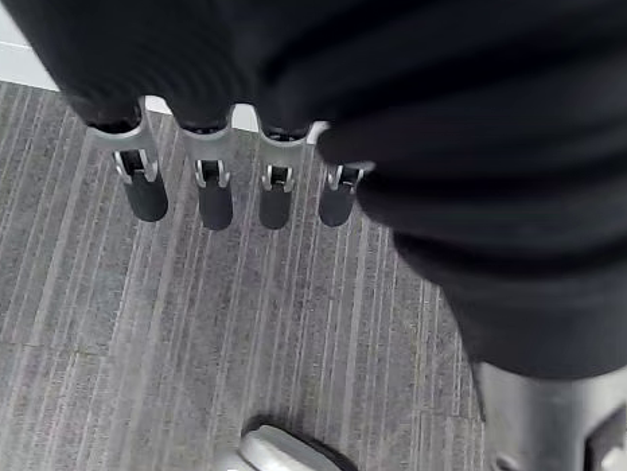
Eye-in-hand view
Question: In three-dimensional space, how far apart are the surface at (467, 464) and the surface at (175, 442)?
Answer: 42.8cm

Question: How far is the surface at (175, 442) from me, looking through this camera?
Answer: 53.5cm

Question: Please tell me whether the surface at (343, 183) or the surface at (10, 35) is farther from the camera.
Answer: the surface at (10, 35)

